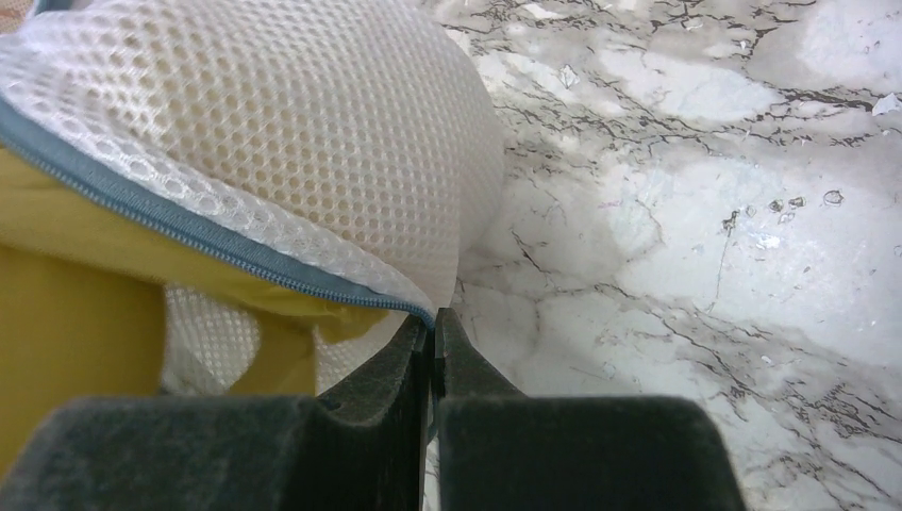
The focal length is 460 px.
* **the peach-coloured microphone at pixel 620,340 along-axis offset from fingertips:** Not visible
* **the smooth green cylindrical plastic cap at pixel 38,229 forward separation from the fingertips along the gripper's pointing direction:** Smooth green cylindrical plastic cap not visible
